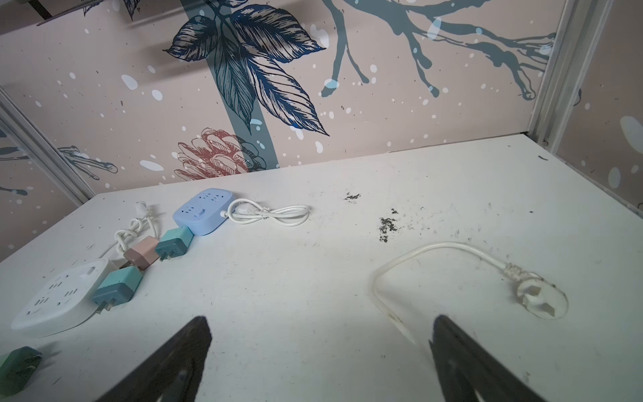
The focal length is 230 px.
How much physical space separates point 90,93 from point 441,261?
0.81m

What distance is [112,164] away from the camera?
64.6cm

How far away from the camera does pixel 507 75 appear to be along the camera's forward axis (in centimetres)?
42.5

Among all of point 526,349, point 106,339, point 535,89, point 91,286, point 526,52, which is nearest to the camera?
point 526,349

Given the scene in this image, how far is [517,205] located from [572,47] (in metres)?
0.29

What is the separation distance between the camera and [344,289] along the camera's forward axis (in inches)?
10.63

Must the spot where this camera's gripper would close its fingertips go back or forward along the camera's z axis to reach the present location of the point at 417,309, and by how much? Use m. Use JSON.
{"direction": "forward", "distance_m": 0.141}

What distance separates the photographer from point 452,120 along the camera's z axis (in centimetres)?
48.1

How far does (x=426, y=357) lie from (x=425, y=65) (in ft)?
1.48

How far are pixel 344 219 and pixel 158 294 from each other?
0.29 metres

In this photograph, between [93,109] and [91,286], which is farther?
[93,109]

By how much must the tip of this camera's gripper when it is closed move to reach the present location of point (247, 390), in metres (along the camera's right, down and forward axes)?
(-0.068, 0.119, 0.118)

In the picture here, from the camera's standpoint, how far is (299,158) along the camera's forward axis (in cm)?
57.0

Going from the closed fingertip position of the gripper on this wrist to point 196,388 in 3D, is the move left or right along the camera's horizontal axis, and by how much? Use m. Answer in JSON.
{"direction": "left", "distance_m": 0.046}

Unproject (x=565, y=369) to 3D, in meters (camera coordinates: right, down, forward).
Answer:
(0.193, 0.127, 0.177)

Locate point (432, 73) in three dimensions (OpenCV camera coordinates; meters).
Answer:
(0.217, -0.227, 0.439)

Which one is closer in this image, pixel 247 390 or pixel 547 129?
pixel 247 390

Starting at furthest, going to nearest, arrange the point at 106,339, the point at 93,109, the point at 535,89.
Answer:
the point at 93,109, the point at 535,89, the point at 106,339

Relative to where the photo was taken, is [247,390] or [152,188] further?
[152,188]

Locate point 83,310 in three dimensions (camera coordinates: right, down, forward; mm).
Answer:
(-328, 146, 311)

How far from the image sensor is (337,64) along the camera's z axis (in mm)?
454

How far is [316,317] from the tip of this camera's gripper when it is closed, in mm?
174

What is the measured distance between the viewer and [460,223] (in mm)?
308

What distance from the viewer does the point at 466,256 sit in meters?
0.27

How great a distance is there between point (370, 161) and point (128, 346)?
0.47 meters

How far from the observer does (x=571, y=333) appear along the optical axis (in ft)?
0.63

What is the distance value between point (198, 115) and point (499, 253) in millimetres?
628
